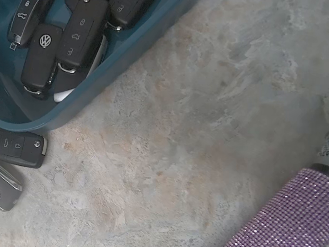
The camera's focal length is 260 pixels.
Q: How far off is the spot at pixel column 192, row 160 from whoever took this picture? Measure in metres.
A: 0.256m
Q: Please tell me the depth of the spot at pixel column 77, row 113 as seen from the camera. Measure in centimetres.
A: 25.7cm
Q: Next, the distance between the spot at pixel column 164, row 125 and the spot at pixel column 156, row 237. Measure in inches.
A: 3.8in
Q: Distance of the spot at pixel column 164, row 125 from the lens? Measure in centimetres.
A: 26.0cm
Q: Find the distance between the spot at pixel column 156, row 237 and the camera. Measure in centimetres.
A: 24.2cm
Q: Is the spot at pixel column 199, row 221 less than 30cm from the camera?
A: yes
